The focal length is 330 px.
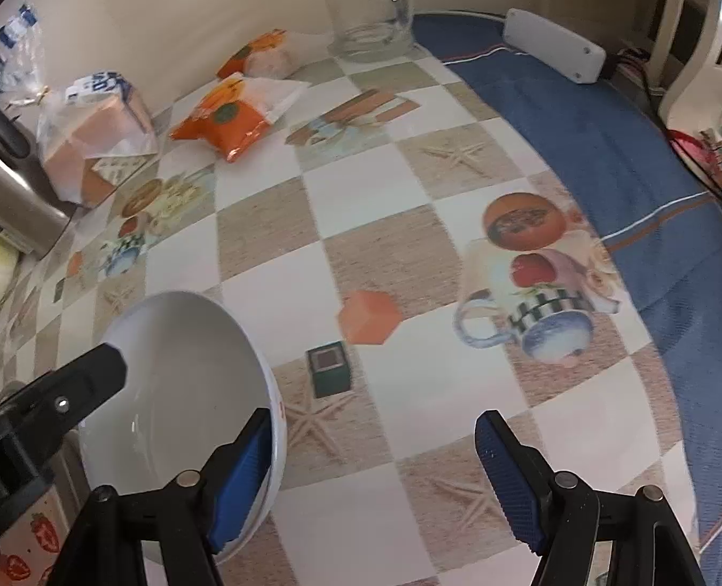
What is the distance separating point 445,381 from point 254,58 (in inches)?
13.22

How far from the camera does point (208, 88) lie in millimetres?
318

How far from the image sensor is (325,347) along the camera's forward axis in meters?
0.159

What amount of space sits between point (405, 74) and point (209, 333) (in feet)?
0.881

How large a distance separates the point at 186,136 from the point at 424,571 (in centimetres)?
35.0

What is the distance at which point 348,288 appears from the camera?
170mm

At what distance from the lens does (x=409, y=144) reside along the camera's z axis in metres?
0.207

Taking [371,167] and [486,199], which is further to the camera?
[371,167]

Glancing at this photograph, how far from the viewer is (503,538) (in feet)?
0.349

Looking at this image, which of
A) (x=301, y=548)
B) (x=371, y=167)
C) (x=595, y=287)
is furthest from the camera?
(x=371, y=167)

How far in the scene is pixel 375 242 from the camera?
17.9 cm

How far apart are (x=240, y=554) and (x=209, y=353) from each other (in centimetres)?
10.8

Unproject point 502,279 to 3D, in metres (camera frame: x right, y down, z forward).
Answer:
(0.072, -0.008, 0.157)

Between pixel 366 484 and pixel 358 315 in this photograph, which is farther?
pixel 358 315

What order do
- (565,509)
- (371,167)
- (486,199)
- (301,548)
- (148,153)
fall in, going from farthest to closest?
(148,153)
(371,167)
(486,199)
(301,548)
(565,509)

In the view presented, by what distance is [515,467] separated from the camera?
7.5cm

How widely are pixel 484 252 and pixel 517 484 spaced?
0.399ft

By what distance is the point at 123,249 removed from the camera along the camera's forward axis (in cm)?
22.5

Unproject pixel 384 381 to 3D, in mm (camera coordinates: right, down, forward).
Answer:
(11, 41, 148)

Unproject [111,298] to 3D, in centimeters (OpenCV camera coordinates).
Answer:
(-19.9, -0.1, 20.6)

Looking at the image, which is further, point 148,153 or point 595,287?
point 148,153

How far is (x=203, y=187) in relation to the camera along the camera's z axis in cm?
23.0

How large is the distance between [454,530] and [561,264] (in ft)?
0.478
